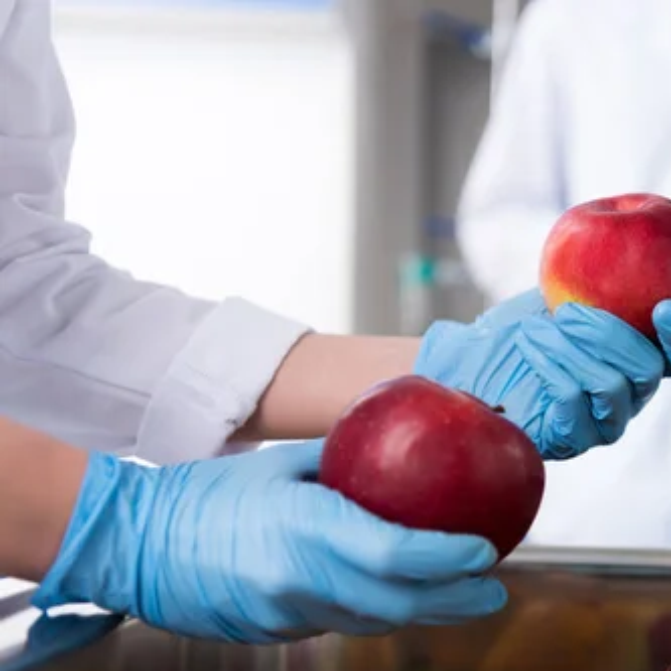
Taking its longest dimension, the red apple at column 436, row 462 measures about 0.092 metres.
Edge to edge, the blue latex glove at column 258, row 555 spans 0.084 metres.
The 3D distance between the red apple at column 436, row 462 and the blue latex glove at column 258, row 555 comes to 0.087 metres.
